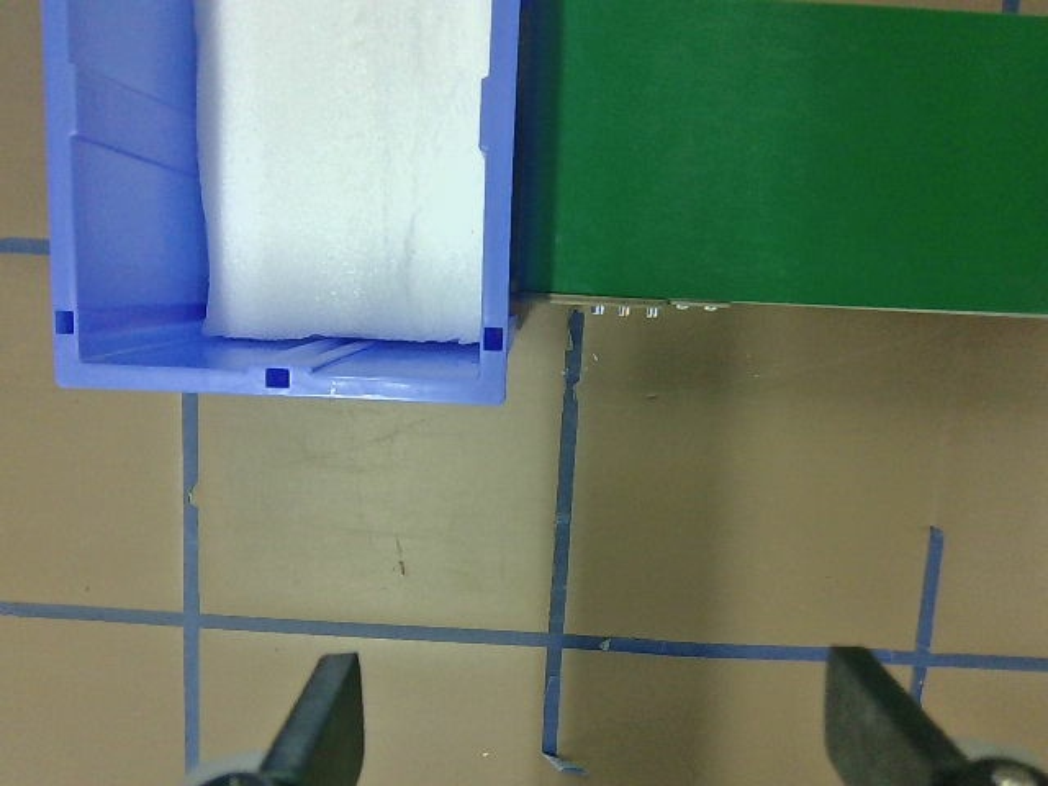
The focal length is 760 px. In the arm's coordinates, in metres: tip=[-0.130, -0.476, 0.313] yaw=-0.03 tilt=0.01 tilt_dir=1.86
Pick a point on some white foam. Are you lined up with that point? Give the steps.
White foam: at (339, 105)
Where the gripper would land: (554, 436)
Error right in the image ≈ -0.115 m
Error up in the image ≈ 0.194 m
Image right, in the arm's axes = (cos(yaw), sin(yaw)) = (cos(-0.03), sin(-0.03)) = (1.000, -0.030)
Image up, in the arm's axes = (-sin(yaw), cos(yaw)) = (0.030, 1.000)
Move = error right * image right + error up * image up = -0.115 * (1.000, -0.030) + 0.194 * (0.030, 1.000) = (-0.109, 0.197) m
Target = tip + move = (-0.130, -0.476) + (-0.109, 0.197) = (-0.239, -0.279) m
Length of the move = sqrt((-0.109)^2 + 0.197^2) = 0.225 m
Lined up (within 0.02 m)? 0.225 >= 0.02, so no
